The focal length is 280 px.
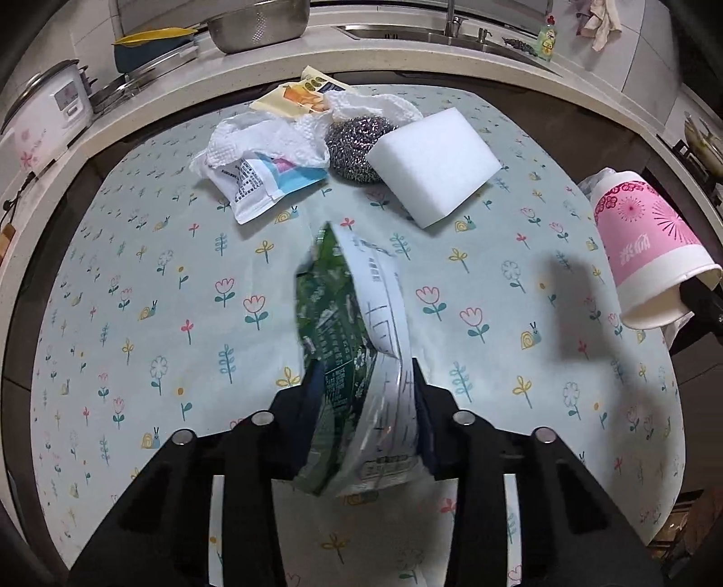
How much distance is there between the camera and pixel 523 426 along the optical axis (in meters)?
0.127

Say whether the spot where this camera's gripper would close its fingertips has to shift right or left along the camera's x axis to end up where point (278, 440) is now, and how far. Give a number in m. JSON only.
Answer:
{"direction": "left", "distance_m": 0.025}

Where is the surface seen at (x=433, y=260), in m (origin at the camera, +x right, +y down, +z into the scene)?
(0.048, -0.022, 0.184)

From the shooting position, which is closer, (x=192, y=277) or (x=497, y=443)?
(x=497, y=443)

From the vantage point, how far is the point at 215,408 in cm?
13.6

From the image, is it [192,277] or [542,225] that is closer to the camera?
[192,277]

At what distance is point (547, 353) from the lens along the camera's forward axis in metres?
0.148

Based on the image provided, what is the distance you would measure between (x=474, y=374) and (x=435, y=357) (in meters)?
0.025

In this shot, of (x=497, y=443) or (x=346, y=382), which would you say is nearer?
(x=497, y=443)

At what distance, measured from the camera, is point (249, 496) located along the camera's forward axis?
47mm

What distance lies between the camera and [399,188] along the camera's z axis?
0.182m

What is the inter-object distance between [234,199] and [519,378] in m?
0.226

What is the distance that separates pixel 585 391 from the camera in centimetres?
13.3

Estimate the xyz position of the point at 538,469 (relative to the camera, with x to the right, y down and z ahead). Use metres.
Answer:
(0.047, 0.047, 0.052)

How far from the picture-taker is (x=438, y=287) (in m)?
0.173

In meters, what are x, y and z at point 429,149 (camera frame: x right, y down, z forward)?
(0.047, -0.101, 0.173)

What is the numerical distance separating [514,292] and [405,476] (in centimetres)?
13.7

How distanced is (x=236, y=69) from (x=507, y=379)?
0.508 meters

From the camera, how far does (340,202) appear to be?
8.37 inches

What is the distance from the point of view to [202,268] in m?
0.185

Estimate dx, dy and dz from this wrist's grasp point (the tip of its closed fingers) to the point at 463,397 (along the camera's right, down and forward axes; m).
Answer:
(0.056, 0.023, 0.008)

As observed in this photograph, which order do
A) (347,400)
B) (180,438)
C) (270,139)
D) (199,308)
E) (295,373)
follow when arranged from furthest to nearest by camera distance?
(270,139)
(199,308)
(295,373)
(347,400)
(180,438)

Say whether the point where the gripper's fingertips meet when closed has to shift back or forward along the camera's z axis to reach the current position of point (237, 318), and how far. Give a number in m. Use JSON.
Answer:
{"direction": "forward", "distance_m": 0.033}

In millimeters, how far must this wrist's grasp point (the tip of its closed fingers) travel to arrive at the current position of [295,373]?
42

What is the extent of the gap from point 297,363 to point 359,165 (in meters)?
0.155

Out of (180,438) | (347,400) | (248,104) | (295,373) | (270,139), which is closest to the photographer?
(180,438)

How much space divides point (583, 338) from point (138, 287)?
0.351m
